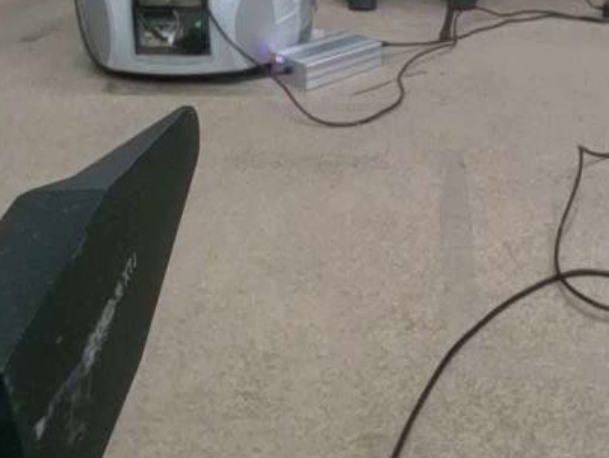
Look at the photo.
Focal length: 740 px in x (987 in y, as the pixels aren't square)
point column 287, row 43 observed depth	1.7 metres.
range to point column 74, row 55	1.8 metres.
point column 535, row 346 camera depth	0.9 metres.
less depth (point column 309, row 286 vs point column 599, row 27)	Point column 309, row 286.
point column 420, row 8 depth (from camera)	2.0 metres.
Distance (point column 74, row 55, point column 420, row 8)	0.9 metres.
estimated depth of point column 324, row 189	1.2 metres.
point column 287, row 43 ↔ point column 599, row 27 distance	0.8 metres.
